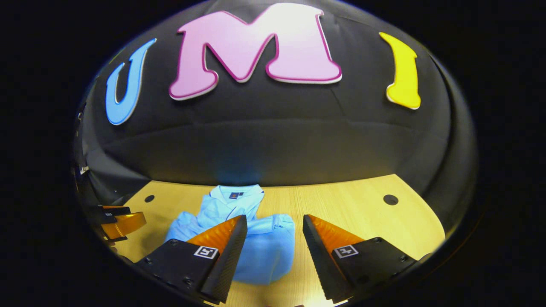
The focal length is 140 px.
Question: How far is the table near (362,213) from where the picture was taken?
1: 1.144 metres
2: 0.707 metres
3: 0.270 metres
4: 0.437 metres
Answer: 3

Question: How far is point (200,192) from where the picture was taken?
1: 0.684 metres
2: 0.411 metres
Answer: 2

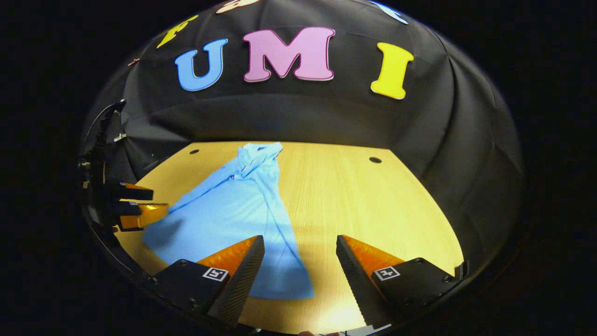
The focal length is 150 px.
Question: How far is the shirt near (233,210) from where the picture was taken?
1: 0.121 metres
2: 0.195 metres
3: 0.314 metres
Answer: 3

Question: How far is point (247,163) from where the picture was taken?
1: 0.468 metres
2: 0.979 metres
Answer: 1

